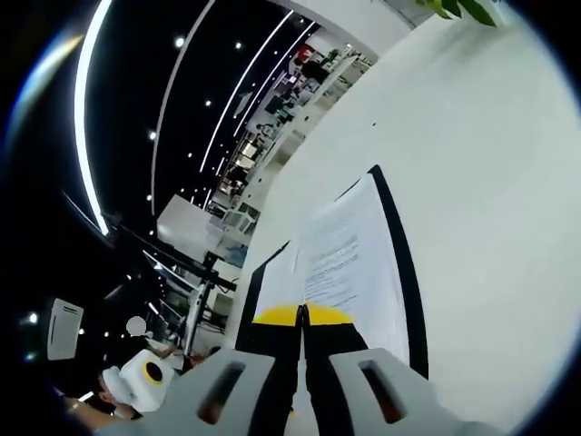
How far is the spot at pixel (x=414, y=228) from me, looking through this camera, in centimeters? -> 17.2 centimeters
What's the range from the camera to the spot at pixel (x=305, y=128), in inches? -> 84.6 inches
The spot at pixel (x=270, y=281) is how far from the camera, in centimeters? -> 42.8 centimeters
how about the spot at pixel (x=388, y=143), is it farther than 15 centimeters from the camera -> yes
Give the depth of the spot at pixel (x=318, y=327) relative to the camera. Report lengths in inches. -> 3.3 inches
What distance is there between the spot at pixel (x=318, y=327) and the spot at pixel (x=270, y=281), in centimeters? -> 36.3 centimeters
